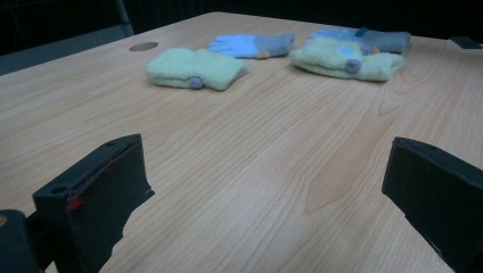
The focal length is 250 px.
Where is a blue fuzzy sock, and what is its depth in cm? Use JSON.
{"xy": [240, 46], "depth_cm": 36.2}
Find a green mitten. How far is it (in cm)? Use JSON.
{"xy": [183, 68], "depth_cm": 28.5}
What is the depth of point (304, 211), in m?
0.15
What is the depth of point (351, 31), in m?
0.37
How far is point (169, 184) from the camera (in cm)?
17.2
